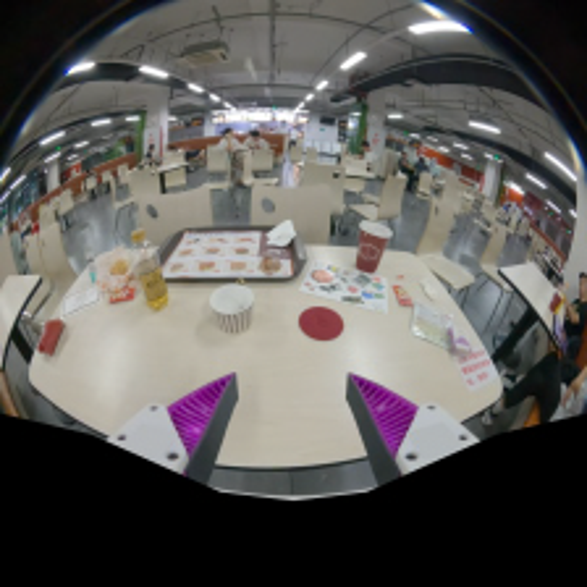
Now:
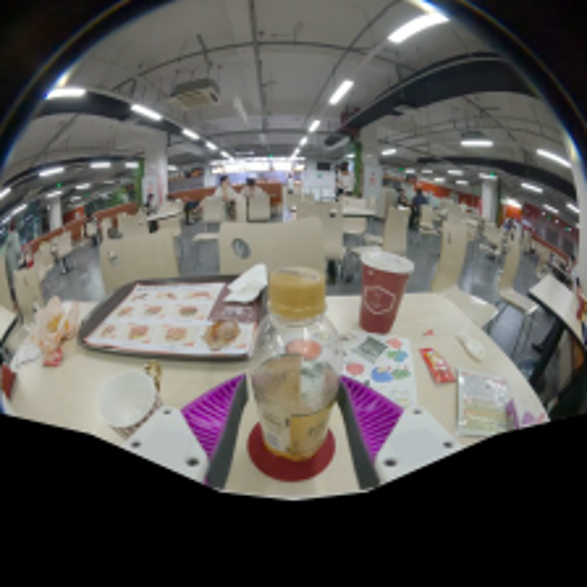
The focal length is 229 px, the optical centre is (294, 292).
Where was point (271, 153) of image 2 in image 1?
[274, 104]
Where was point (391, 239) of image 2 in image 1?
[387, 202]
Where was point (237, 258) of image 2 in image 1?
[264, 212]
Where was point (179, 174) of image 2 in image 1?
[179, 124]
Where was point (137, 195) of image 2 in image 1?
[137, 147]
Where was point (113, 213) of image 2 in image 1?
[113, 166]
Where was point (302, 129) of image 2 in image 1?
[309, 86]
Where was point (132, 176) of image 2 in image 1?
[130, 129]
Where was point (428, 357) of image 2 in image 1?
[397, 290]
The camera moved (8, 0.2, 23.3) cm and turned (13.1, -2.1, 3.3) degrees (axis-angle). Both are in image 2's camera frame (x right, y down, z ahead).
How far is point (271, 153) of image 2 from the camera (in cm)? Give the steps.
Same point in image 1: (274, 104)
Lens distortion: too large to triangulate
Depth by eye ≈ 660.9 cm
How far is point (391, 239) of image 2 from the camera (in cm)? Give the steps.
Same point in image 1: (387, 202)
Lens distortion: too large to triangulate
Depth by eye ≈ 169.0 cm
